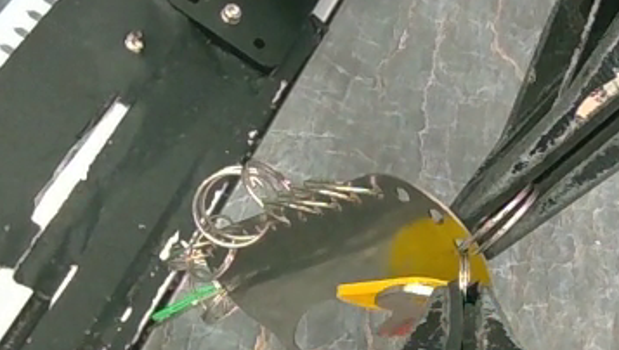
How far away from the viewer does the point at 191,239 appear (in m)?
0.387

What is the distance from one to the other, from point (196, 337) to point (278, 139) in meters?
0.114

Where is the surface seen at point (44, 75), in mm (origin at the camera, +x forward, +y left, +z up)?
(384, 119, 45)

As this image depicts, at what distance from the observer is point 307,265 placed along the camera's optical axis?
19.2cm

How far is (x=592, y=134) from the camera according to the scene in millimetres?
149

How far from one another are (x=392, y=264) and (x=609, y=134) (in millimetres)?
57

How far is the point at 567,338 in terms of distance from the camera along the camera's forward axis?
18.02 inches

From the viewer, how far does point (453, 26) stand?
0.493 meters

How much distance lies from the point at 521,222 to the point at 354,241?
42 mm

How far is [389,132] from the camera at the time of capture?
1.480 feet

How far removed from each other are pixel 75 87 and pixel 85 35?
0.089 ft

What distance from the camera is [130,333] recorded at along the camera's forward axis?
0.368 metres

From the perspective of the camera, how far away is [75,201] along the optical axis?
0.375 m

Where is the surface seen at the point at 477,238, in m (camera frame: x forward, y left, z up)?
(0.161, -0.037, -0.014)

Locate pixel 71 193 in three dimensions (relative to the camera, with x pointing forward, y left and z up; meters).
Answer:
(0.374, 0.106, -0.009)

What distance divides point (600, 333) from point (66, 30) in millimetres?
359

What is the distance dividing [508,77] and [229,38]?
19.3cm

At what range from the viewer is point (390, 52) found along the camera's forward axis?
0.467 metres
